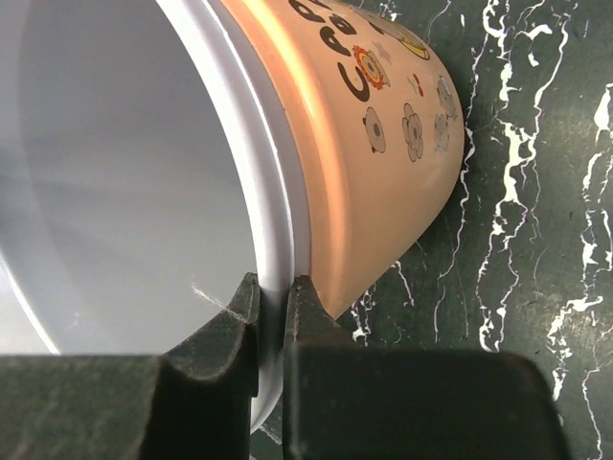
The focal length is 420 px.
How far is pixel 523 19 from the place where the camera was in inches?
12.65

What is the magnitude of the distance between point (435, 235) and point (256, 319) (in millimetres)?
310

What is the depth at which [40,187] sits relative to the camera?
0.270 m

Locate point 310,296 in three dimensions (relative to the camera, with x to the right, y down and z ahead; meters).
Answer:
(0.001, 0.019, 0.117)

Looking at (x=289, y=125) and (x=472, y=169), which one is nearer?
(x=289, y=125)

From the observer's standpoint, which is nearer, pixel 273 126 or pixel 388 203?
pixel 273 126

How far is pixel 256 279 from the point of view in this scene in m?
0.133

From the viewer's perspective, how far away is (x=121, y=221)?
0.283 metres

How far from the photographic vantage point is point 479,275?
358mm

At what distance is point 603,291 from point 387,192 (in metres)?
0.221

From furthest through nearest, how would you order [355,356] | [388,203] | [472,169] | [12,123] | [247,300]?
[472,169] > [12,123] > [388,203] > [247,300] > [355,356]

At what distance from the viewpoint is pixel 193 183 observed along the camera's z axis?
0.957ft

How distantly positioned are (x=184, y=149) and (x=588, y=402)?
1.155 ft

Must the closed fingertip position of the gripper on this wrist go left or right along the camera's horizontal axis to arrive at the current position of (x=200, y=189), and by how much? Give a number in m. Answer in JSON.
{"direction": "left", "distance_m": 0.064}

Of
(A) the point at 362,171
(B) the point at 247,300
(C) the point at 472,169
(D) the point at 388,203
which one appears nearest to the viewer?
(B) the point at 247,300

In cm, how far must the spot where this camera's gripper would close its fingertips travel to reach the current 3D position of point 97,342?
17.2

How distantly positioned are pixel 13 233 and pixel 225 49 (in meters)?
0.227

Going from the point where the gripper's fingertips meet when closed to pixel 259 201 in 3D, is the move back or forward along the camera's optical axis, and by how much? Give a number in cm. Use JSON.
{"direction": "back", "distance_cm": 2.6}

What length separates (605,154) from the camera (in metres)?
0.295

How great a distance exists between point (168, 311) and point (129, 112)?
132 mm

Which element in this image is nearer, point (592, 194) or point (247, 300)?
point (247, 300)

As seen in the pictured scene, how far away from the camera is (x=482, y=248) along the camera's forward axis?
0.355 m

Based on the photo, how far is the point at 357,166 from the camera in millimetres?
162

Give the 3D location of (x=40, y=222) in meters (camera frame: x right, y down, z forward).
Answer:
(-0.177, -0.005, 0.271)

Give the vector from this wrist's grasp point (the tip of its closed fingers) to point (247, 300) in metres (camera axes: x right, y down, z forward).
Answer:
(-0.006, 0.000, -0.035)

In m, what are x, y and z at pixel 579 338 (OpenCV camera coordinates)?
(0.207, 0.082, 0.313)

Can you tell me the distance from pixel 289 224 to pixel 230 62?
0.050m
